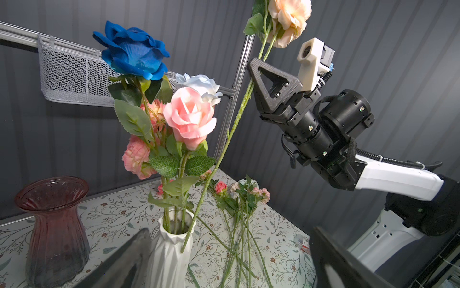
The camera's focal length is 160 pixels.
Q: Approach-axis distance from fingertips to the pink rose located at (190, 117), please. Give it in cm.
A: about 9.6 centimeters
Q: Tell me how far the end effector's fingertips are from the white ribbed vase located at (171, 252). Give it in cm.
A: about 26.4 centimeters
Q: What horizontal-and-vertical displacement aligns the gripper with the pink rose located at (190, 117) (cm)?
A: left 3.8 centimeters; up 3.8 centimeters
